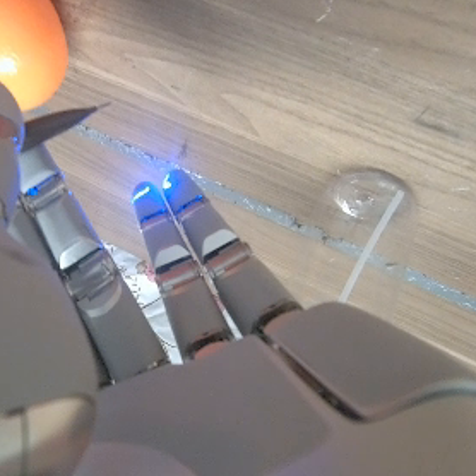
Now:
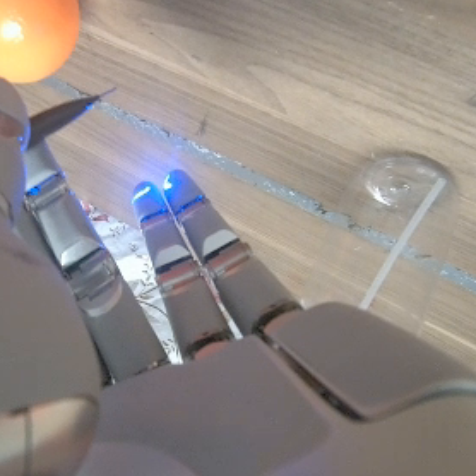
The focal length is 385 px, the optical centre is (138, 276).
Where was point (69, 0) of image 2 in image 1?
[58, 37]
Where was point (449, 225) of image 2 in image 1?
[411, 233]
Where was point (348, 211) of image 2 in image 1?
[320, 224]
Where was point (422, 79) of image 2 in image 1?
[374, 102]
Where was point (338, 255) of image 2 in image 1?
[315, 267]
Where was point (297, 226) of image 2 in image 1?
[275, 241]
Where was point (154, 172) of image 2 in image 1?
hidden
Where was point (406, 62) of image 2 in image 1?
[359, 88]
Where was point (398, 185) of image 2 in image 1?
[362, 198]
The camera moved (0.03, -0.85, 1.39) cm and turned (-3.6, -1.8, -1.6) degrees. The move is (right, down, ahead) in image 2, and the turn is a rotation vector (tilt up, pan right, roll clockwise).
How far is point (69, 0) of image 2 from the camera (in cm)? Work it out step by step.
Match in image 1: (58, 37)
Lens distortion: small, but non-square pixels can throw off triangulation
Depth by eye ≈ 21.7 cm
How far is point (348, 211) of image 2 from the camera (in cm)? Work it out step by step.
Match in image 1: (320, 224)
Lens distortion: small, but non-square pixels can throw off triangulation
Depth by eye ≈ 28.9 cm
